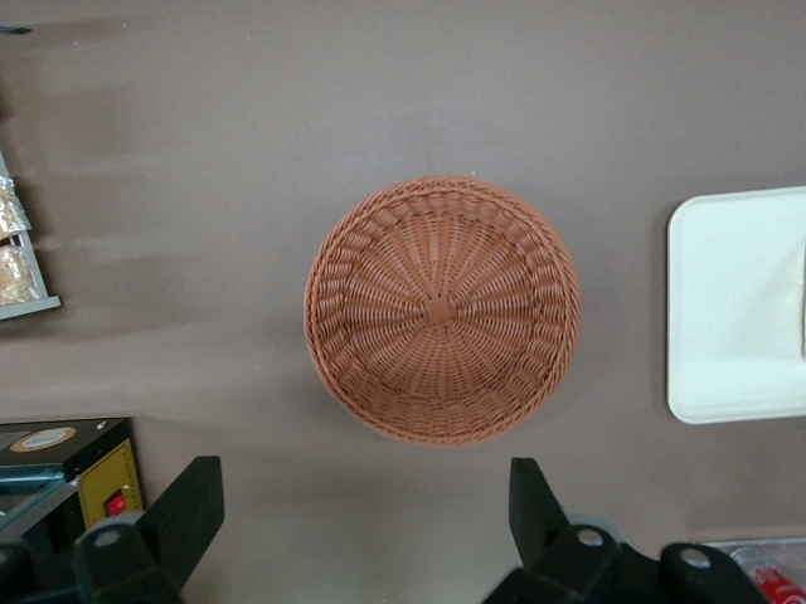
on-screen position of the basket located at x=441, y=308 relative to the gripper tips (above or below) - Above
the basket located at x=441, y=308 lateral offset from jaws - Right: 0.05 m
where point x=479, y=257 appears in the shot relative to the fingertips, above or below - Above
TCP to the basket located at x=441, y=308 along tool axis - 0.40 m
